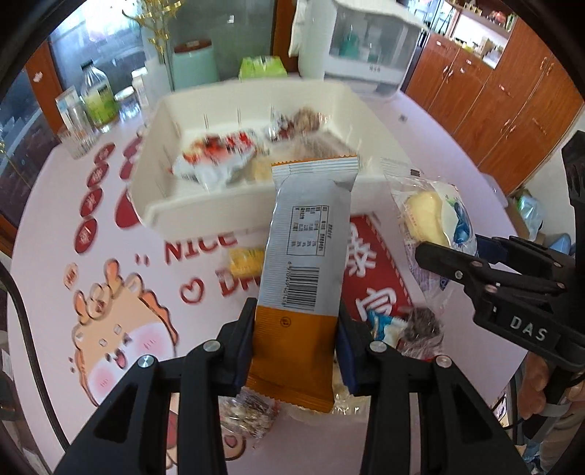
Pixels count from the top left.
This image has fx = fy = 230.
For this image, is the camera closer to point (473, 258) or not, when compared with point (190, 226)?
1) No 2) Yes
2
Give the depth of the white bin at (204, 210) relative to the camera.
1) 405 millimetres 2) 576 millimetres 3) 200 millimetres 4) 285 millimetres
3
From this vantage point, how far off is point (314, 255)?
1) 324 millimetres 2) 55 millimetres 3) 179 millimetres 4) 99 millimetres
4
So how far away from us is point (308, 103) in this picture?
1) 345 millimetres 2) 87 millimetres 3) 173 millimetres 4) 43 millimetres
1
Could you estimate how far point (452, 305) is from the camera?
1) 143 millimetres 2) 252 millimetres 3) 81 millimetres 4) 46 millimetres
2
